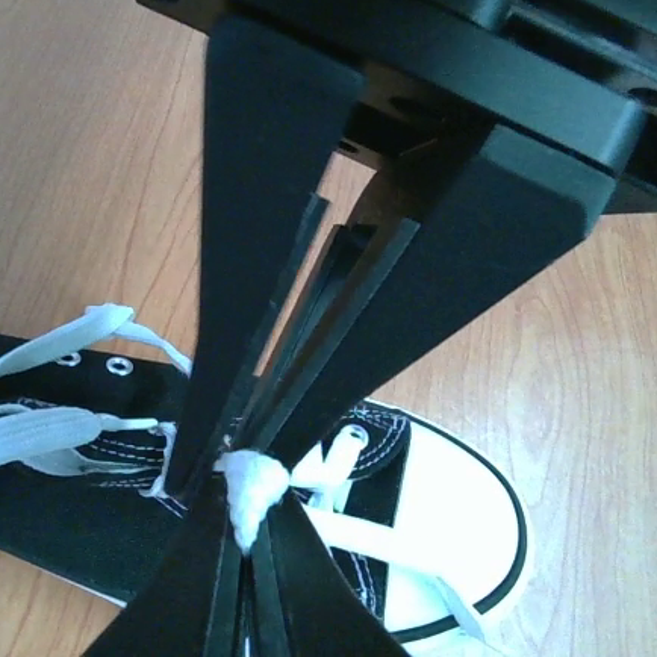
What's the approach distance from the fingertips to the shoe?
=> 4.4 centimeters
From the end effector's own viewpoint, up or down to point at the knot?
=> up
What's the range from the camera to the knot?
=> 8.3 centimeters
